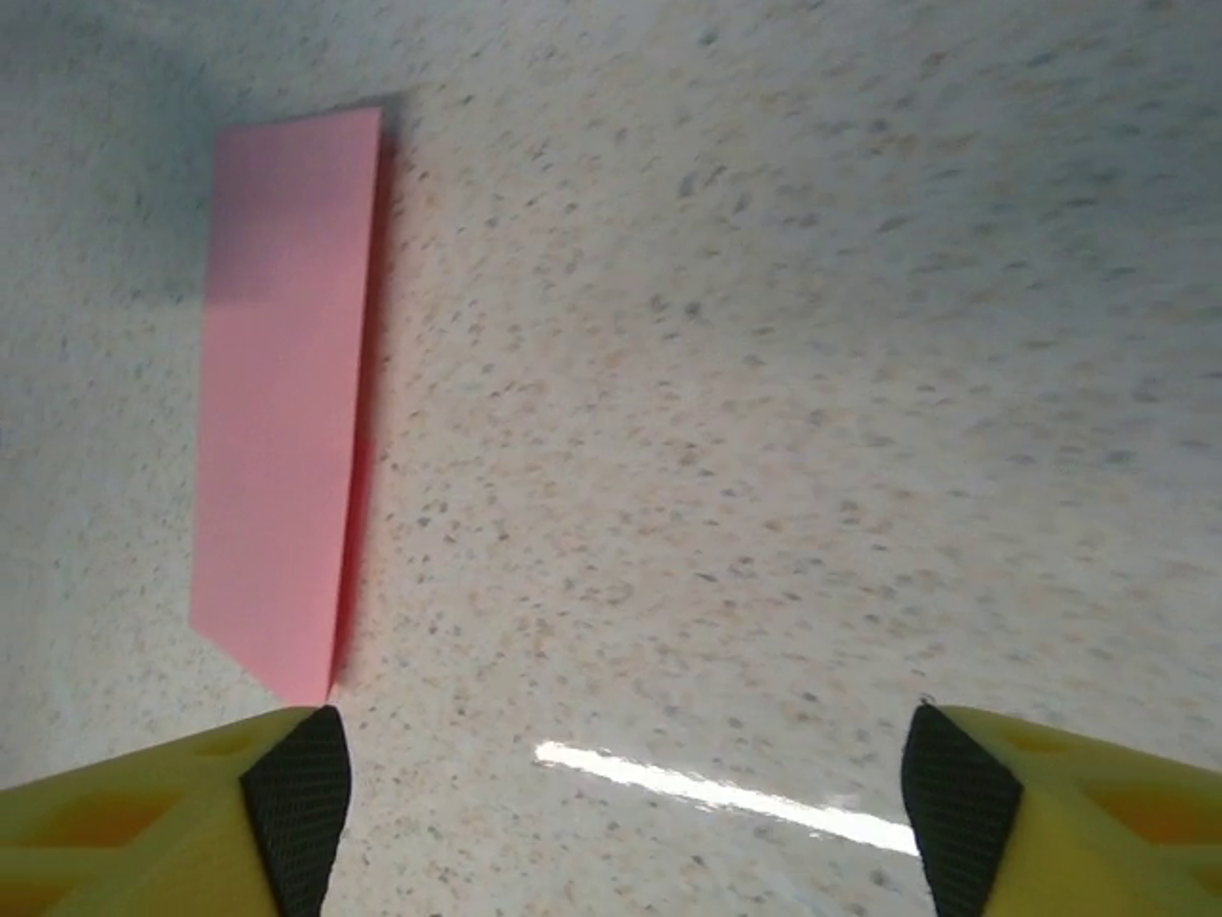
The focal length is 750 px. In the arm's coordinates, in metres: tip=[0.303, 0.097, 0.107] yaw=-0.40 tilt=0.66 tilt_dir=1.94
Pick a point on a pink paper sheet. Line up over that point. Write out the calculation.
Pink paper sheet: at (294, 182)
Going straight down, the gripper lands at: (819, 605)
Offset right in the picture ≈ -0.181 m
Offset up in the picture ≈ 0.136 m
Picture right, in the arm's axes = (cos(yaw), sin(yaw)) = (cos(-0.40), sin(-0.40)) = (0.921, -0.389)
Picture up, in the arm's axes = (-sin(yaw), cos(yaw)) = (0.389, 0.921)
Move = offset right × picture right + offset up × picture up = -0.181 × (0.921, -0.389) + 0.136 × (0.389, 0.921) = (-0.114, 0.196) m
New position = tip + move = (0.303, 0.097) + (-0.114, 0.196) = (0.189, 0.293) m
Length of the move = √((-0.114)² + 0.196²) = 0.227 m
Already lined up (within 0.02 m)? 0.227 ≥ 0.02, so no
